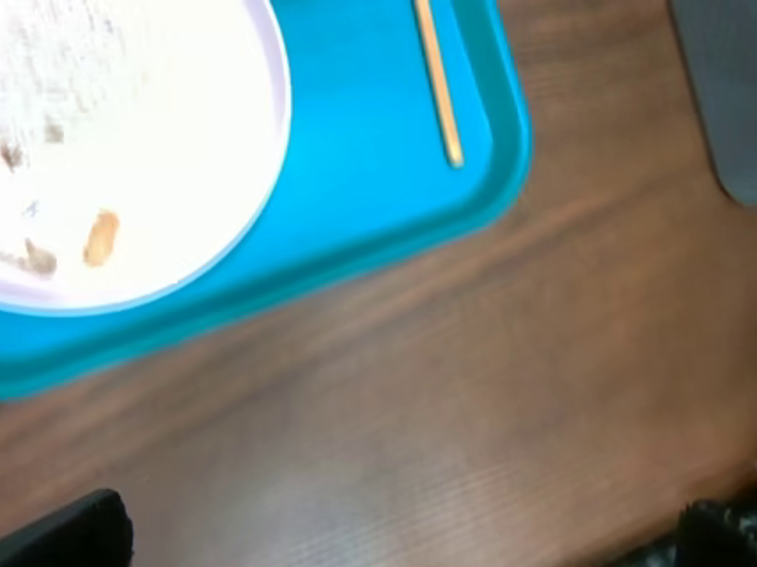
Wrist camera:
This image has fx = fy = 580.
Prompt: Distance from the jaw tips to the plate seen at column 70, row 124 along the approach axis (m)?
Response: 0.187 metres

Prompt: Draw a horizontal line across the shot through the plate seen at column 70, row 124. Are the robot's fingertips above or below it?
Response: below

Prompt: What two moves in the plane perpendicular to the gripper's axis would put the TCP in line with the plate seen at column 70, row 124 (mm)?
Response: 144 millimetres left, then 40 millimetres up

